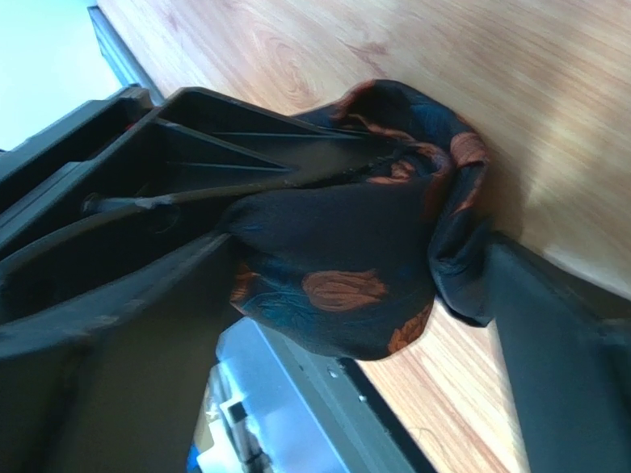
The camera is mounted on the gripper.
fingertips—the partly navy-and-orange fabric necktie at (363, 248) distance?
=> approximately 0.012 metres
